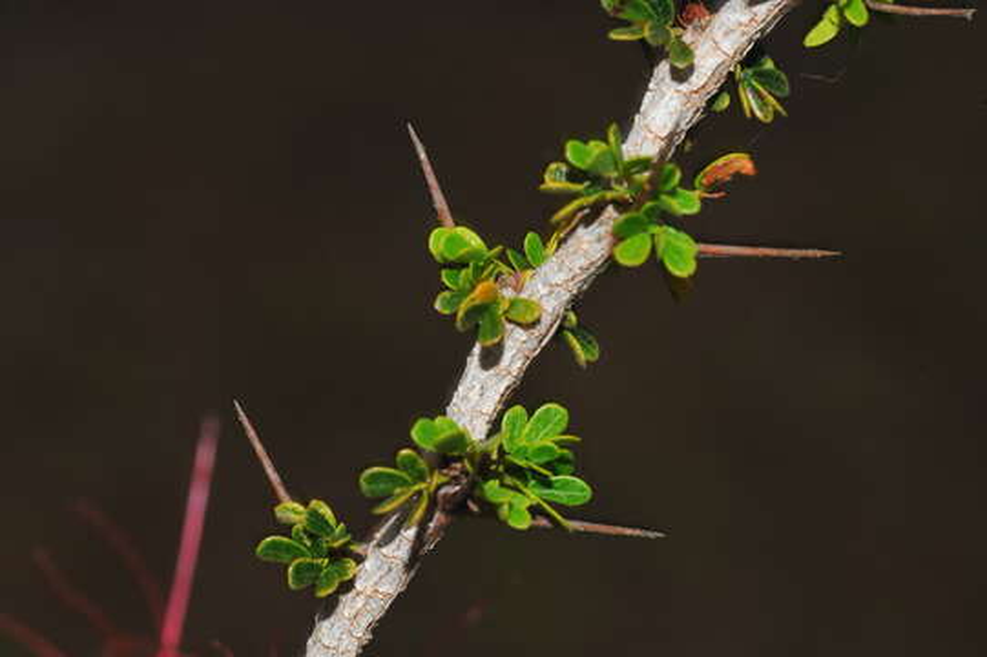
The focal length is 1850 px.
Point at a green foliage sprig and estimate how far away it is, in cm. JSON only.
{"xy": [531, 466], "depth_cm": 22.2}
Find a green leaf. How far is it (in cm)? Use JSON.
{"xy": [564, 490], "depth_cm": 22.4}
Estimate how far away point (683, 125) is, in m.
0.214
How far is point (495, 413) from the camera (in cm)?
21.7
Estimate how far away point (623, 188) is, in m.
0.209
